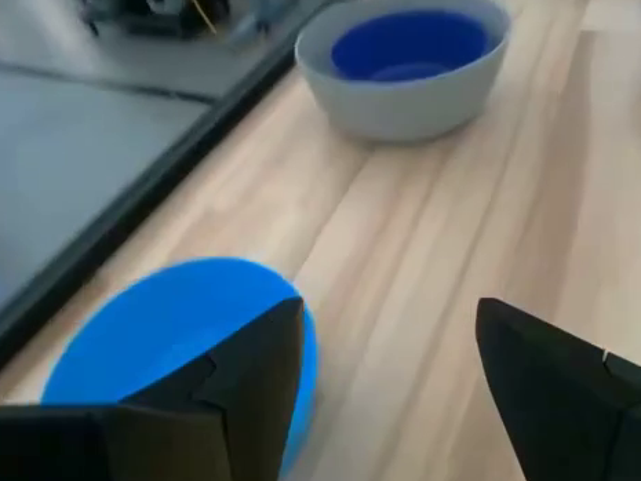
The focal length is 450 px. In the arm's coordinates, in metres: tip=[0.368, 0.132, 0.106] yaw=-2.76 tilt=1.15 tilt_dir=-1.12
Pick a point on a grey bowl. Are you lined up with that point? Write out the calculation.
Grey bowl: at (393, 109)
Spot straight below the gripper: (417, 478)
Error right in the image ≈ 0.007 m (measured parallel to the ground, though from here the point appears left of the landing spot)
Error up in the image ≈ 0.217 m
Image right, in the arm's axes = (cos(yaw), sin(yaw)) = (cos(-2.76), sin(-2.76)) = (-0.928, -0.372)
Image up, in the arm's axes = (-sin(yaw), cos(yaw)) = (0.372, -0.928)
Move = error right × image right + error up × image up = 0.007 × (-0.928, -0.372) + 0.217 × (0.372, -0.928) = (0.074, -0.204) m
Target = tip + move = (0.368, 0.132) + (0.074, -0.204) = (0.442, -0.072) m
Length of the move = √(0.074² + (-0.204)²) = 0.217 m
Lined up (within 0.02 m)? 0.217 ≥ 0.02, so no
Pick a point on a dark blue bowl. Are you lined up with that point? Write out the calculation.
Dark blue bowl: at (411, 43)
Spot straight below the gripper: (417, 478)
Error right in the image ≈ 0.029 m
Error up in the image ≈ 0.318 m
Image right, in the arm's axes = (cos(yaw), sin(yaw)) = (cos(-2.76), sin(-2.76)) = (-0.928, -0.372)
Image up, in the arm's axes = (-sin(yaw), cos(yaw)) = (0.372, -0.928)
Move = error right × image right + error up × image up = 0.029 × (-0.928, -0.372) + 0.318 × (0.372, -0.928) = (0.091, -0.306) m
Target = tip + move = (0.368, 0.132) + (0.091, -0.306) = (0.459, -0.174) m
Length of the move = √(0.091² + (-0.306)²) = 0.319 m
Lined up (within 0.02 m)? 0.319 ≥ 0.02, so no
